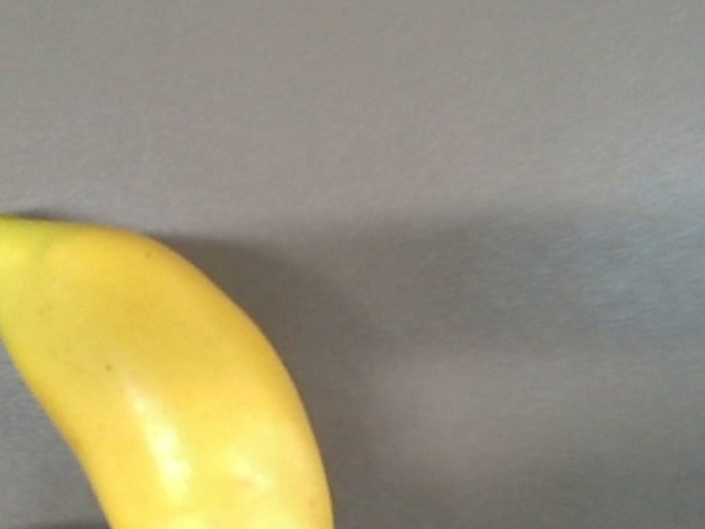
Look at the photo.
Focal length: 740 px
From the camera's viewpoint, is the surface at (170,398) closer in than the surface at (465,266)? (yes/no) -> Yes.
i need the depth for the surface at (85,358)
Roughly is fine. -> The distance between the lens and the surface at (85,358) is 12 centimeters.
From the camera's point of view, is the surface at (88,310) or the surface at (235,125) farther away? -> For the surface at (235,125) versus the surface at (88,310), the deeper object is the surface at (235,125).
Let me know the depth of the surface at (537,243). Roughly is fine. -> Seen from the camera, the surface at (537,243) lies at a depth of 17 centimeters.
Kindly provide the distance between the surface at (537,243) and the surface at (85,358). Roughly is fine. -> The actual distance between the surface at (537,243) and the surface at (85,358) is close to 10 centimeters.
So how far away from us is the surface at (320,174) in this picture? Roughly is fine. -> Looking through the camera, the surface at (320,174) is about 17 centimeters away.
